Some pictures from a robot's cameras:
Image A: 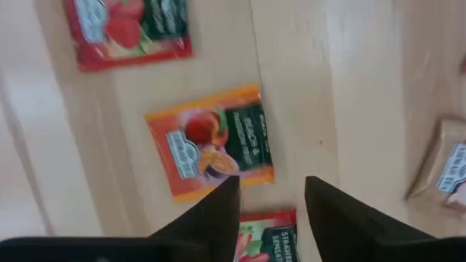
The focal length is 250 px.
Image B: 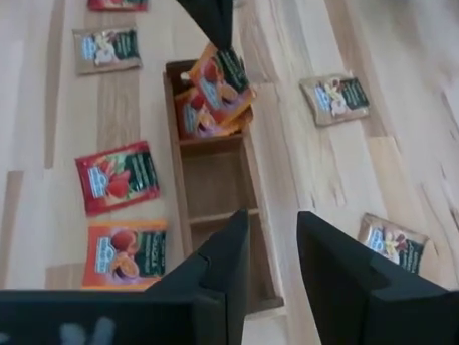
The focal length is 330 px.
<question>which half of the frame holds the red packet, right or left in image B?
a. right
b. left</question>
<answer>b</answer>
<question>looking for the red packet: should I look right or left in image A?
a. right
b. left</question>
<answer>b</answer>
